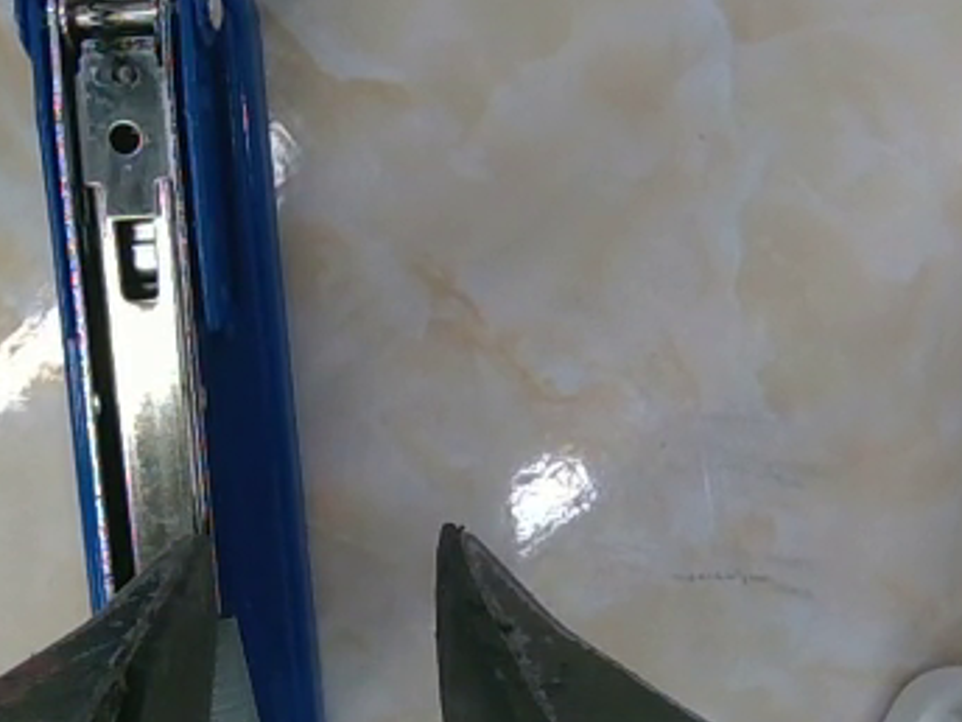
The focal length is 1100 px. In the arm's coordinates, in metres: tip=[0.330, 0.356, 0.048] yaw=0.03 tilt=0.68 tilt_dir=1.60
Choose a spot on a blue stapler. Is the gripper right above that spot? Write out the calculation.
Blue stapler: at (141, 43)
Where the gripper would land: (330, 492)
Error right in the image ~ -0.024 m
Error up in the image ~ 0.067 m
Image right, in the arm's axes = (cos(yaw), sin(yaw)) = (cos(0.03), sin(0.03)) = (1.000, 0.030)
Image up, in the arm's axes = (-sin(yaw), cos(yaw)) = (-0.030, 1.000)
Move = error right * image right + error up * image up = -0.024 * (1.000, 0.030) + 0.067 * (-0.030, 1.000) = (-0.026, 0.066) m
Goal = tip + move = (0.330, 0.356) + (-0.026, 0.066) = (0.304, 0.422) m
Distance to move = sqrt((-0.026)**2 + 0.066**2) = 0.071 m
Lined up (within 0.02 m)? 0.071 >= 0.02, so no
